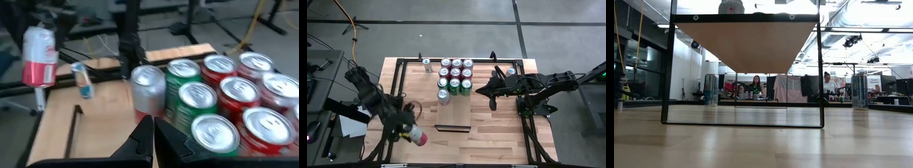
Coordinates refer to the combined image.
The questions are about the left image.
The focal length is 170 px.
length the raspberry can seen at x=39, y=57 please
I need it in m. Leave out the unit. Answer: 0.123
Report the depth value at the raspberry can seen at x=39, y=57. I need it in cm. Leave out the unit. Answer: 34.0
